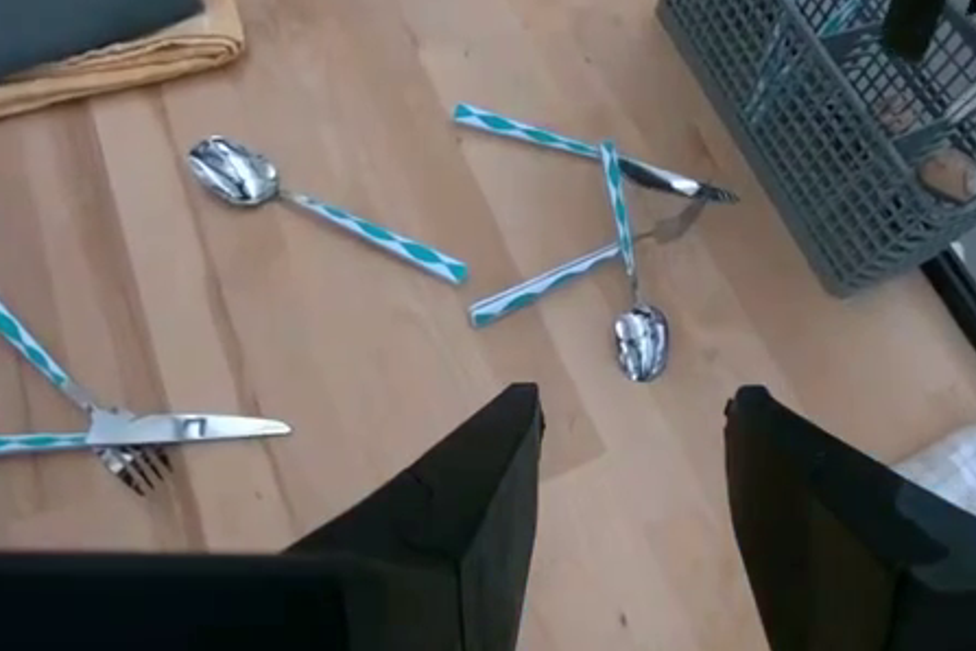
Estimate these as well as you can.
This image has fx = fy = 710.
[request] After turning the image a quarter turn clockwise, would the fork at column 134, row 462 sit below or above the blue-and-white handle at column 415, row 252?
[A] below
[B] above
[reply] B
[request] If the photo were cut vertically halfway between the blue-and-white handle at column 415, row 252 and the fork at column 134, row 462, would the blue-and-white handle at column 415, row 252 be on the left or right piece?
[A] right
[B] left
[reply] A
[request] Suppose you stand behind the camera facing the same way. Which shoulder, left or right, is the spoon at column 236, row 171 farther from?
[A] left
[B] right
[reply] B
